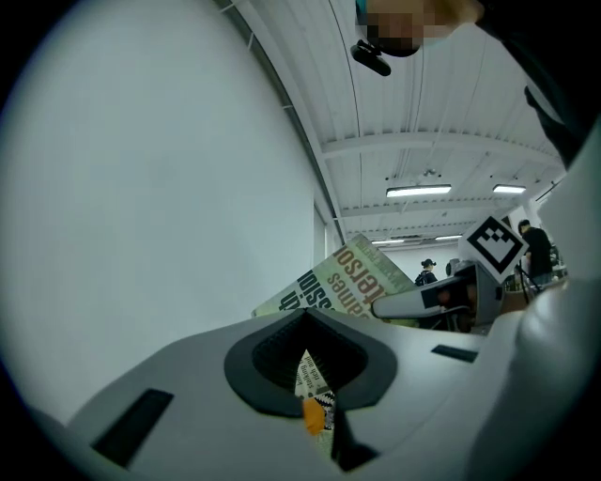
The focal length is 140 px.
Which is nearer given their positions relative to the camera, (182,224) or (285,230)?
(182,224)

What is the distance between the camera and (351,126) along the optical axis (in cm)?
138.6

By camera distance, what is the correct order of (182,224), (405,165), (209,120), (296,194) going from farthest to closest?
1. (405,165)
2. (296,194)
3. (209,120)
4. (182,224)

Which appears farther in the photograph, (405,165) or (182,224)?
(405,165)

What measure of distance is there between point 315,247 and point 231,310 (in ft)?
6.569

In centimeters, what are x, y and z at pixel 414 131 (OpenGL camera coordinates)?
(139.3, 135.8, -125.0)

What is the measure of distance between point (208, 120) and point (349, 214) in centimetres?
331.2

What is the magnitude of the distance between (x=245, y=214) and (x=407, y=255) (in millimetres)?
5818

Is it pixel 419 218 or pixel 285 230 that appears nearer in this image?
pixel 285 230

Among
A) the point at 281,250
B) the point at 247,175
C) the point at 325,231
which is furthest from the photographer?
the point at 325,231

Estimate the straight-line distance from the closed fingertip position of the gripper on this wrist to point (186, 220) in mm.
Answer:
461

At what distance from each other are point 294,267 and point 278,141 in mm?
1018

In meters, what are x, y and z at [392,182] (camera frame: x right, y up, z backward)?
(1.657, 1.059, -2.290)

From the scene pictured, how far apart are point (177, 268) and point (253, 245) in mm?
368

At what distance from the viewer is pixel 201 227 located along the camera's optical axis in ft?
1.352

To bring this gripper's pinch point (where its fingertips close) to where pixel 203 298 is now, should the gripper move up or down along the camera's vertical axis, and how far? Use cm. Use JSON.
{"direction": "down", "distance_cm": 13.9}

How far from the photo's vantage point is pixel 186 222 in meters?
0.361

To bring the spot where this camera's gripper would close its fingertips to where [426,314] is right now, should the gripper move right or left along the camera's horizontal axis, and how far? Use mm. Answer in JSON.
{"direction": "right", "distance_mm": 122}

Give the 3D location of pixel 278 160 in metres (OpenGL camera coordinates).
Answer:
(-0.194, 0.598, -0.979)

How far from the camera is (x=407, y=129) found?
4.143ft

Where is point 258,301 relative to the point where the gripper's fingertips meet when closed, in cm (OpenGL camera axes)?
(-23.2, -25.3, -54.0)

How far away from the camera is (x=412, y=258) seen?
178.35 inches

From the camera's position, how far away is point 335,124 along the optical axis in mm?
1385

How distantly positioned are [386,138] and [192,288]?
2172 millimetres

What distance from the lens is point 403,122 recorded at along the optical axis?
46.98 inches

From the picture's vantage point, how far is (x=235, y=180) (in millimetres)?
571

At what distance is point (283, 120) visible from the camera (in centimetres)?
109.2
